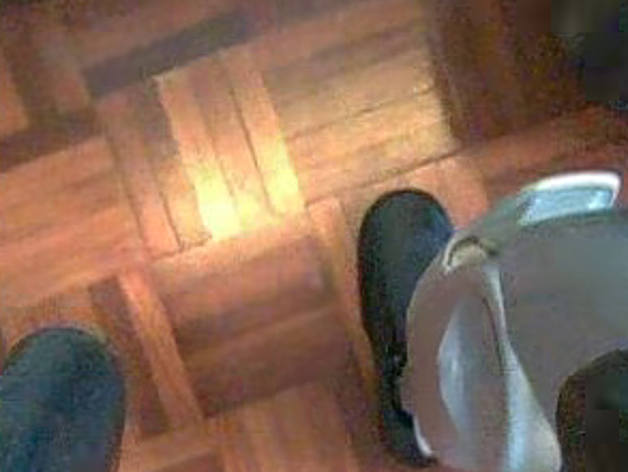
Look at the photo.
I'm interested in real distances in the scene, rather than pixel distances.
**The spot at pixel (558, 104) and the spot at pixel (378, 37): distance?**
0.135 meters

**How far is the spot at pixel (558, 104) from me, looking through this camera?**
0.632 meters

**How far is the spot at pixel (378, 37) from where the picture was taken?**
0.632 meters

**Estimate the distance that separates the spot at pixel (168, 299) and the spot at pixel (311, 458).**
0.160 meters

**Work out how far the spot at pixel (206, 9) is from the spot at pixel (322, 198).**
0.157 meters

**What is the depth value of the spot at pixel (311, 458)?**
0.637 meters

